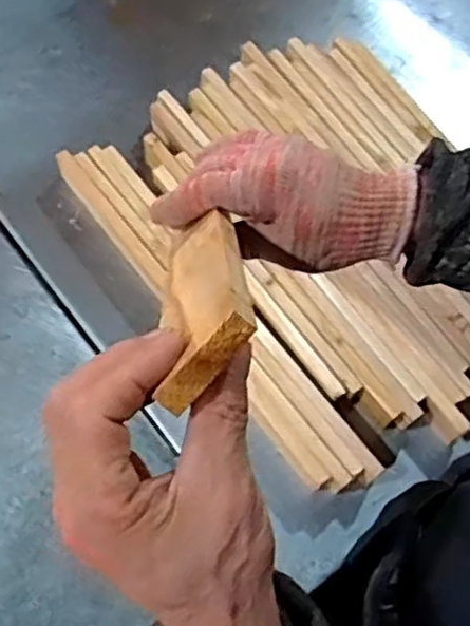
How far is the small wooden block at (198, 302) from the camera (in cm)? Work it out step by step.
Edge pixels: (210, 212), (193, 405)
True size ≈ 9.9 cm
Size in pixels = √((210 − 193)² + (405 − 212)²) = 194 px
Focal length ≈ 720 px
Depth = focal length × true size ÷ size in pixels = 720 × 9.9 ÷ 194 = 36.7 cm
